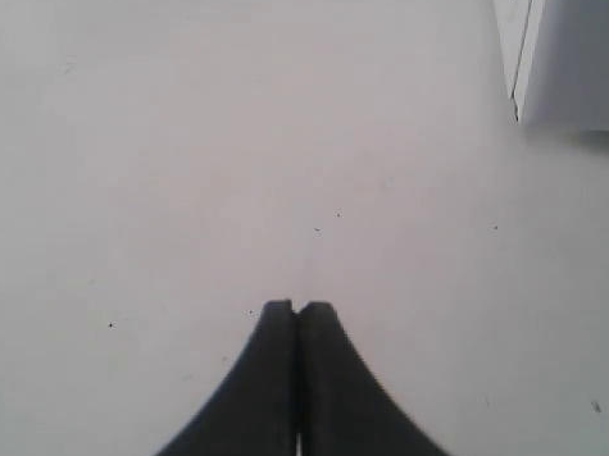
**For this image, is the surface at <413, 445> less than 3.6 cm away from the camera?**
No

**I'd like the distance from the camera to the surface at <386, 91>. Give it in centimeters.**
43.1

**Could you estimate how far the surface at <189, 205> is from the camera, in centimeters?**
36.1

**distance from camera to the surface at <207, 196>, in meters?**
0.366

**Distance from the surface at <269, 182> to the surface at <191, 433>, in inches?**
11.7

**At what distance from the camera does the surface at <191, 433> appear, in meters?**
0.077

